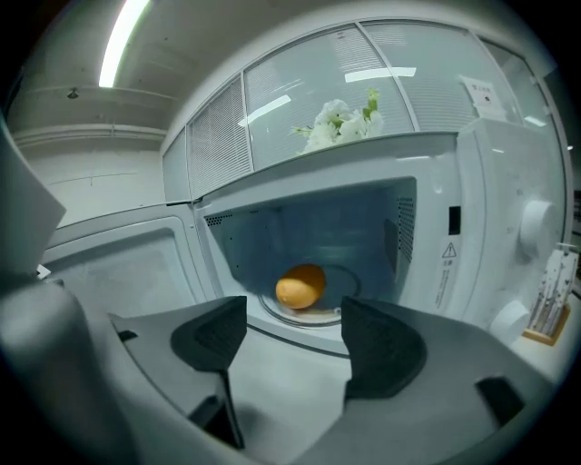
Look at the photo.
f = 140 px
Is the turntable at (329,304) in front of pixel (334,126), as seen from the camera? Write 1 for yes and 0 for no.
0

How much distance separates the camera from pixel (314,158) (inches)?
4.3in

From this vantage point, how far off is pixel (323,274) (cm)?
21.3cm

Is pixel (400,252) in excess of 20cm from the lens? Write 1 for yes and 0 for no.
0

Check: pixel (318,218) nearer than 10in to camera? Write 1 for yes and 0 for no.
0

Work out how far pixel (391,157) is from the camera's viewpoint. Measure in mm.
81mm

